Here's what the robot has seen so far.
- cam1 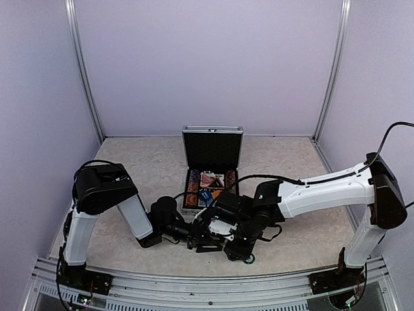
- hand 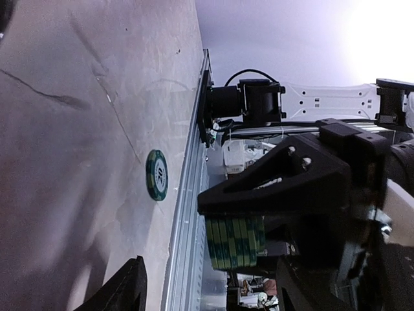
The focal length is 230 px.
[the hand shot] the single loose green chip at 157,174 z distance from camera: 168 millimetres.
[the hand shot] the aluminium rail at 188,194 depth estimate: 276 millimetres.
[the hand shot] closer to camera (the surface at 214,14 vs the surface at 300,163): The surface at 300,163.
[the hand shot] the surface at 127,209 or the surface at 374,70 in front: The surface at 127,209.
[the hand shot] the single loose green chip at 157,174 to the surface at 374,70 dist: 733 millimetres.
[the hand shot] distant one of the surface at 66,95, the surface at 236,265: The surface at 236,265.
